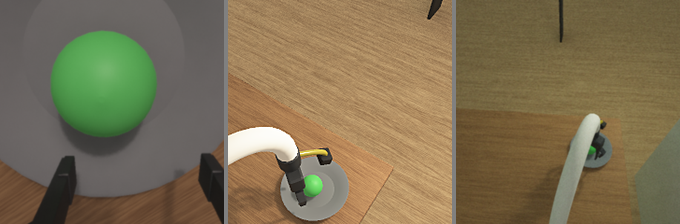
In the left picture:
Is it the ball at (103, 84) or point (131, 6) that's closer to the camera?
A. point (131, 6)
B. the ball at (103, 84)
B. the ball at (103, 84)
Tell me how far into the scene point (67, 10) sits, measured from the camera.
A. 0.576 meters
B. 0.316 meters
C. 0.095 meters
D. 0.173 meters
D. 0.173 meters
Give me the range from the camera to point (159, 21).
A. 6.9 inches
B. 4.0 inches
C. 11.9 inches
A. 6.9 inches
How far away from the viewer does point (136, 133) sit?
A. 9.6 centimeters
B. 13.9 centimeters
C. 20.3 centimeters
C. 20.3 centimeters
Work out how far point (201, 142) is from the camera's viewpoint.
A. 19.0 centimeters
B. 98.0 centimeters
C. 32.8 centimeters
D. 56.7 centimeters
A. 19.0 centimeters
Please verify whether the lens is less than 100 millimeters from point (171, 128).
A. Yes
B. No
B. No
